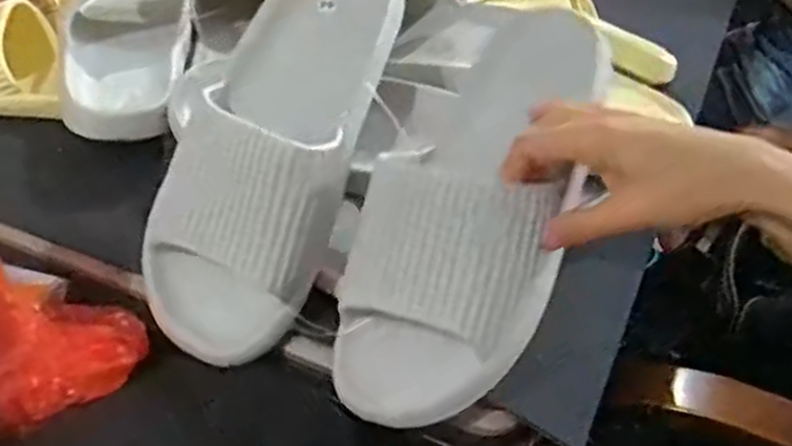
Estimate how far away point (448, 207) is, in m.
0.452
